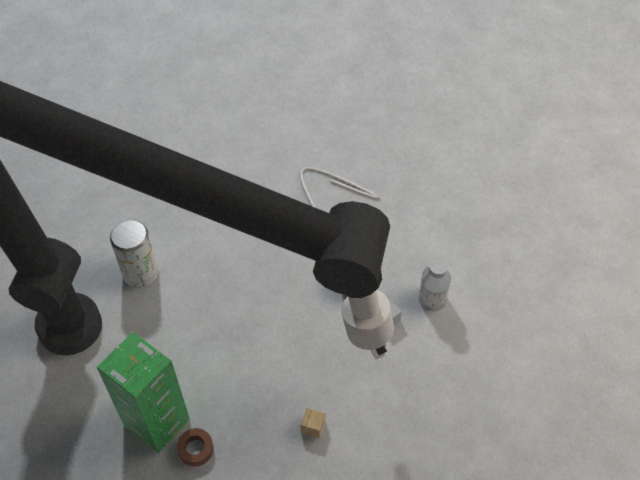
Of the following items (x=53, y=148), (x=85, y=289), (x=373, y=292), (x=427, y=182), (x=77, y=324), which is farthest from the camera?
(x=427, y=182)

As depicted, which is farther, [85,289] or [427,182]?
[427,182]

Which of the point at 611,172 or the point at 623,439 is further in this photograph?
the point at 611,172

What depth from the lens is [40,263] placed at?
1360 millimetres

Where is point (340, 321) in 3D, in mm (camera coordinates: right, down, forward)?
(36, 142, 1572)

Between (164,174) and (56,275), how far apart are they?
15.55 inches

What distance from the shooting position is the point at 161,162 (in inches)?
43.19

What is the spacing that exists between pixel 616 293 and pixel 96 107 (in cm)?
109.0

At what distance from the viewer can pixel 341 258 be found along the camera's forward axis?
3.630 feet

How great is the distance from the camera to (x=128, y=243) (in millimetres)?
1522

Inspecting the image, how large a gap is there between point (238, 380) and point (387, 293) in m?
0.307

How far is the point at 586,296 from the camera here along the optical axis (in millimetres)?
1596

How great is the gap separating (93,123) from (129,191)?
65.6cm

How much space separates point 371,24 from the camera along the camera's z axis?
200.4 centimetres

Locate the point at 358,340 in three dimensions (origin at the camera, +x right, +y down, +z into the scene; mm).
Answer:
(55, 144, 1295)

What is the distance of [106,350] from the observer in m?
1.544

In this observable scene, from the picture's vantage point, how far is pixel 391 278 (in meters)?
1.622
